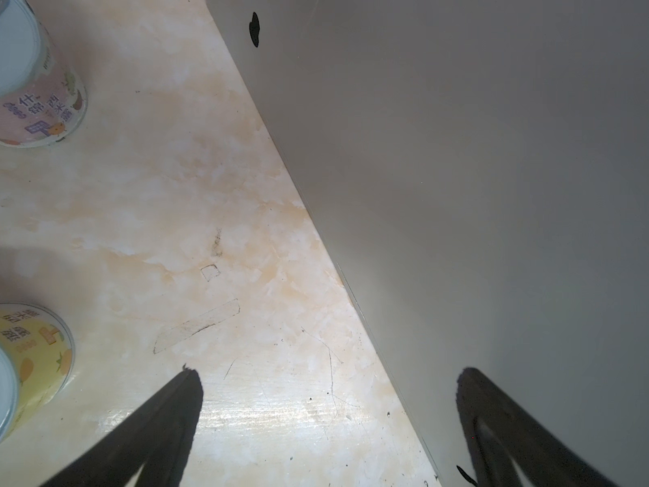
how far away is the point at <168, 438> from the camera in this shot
Approximately 0.083 meters.
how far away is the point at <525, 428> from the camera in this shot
Approximately 0.069 meters.
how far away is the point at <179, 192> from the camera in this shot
Approximately 0.227 meters.
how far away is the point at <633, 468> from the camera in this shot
Approximately 0.108 meters.
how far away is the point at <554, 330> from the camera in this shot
Approximately 0.106 meters.
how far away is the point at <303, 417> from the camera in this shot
Approximately 0.258 meters.
